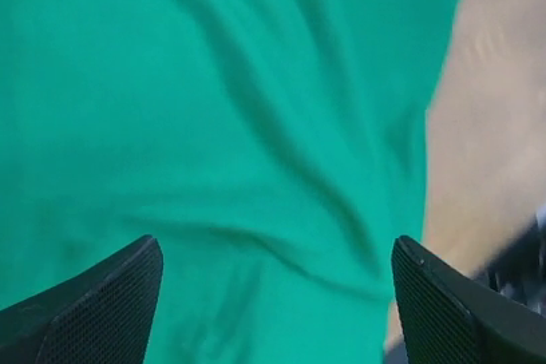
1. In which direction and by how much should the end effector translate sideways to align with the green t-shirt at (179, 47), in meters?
Left 0.058 m
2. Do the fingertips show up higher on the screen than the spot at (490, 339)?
Yes
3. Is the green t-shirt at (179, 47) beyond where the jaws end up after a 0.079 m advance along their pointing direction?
Yes
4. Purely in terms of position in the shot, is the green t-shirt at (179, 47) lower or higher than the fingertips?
Higher
